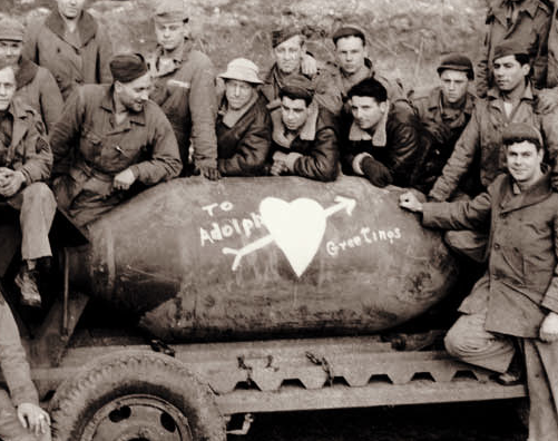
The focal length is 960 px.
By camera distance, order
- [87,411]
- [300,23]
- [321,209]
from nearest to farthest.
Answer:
[87,411] < [321,209] < [300,23]

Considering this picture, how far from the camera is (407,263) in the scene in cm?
596

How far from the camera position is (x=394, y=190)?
6221 mm

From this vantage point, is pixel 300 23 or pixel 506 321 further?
pixel 300 23

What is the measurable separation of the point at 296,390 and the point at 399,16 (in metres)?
15.3

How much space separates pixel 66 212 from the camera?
5.75 meters

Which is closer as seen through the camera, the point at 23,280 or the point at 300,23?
the point at 23,280

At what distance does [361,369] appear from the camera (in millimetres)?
5670

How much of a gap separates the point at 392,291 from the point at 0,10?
1687cm

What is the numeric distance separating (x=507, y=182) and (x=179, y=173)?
6.49 feet

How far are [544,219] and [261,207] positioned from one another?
5.37ft

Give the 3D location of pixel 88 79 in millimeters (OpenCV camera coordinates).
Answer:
(-1414, -1046, 7043)

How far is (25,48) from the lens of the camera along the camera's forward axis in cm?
687

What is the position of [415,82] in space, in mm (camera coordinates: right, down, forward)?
(2676, -2690, 18808)

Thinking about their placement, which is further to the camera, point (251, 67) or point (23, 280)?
point (251, 67)

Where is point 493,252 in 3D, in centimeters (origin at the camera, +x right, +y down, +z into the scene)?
(127, 19, 578)

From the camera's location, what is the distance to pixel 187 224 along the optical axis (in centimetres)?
563

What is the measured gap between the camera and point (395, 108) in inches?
254

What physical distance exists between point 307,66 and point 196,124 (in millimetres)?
1348

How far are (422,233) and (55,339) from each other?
234cm

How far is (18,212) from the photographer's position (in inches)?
212

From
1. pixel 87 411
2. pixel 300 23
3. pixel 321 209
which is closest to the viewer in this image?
pixel 87 411

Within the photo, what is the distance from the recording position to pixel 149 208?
224 inches
